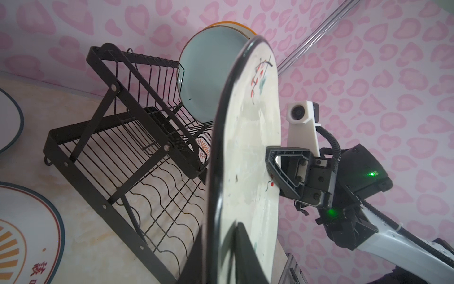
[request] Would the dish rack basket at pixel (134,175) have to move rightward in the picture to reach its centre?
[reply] Yes.
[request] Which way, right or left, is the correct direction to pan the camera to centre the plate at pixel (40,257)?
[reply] Left.
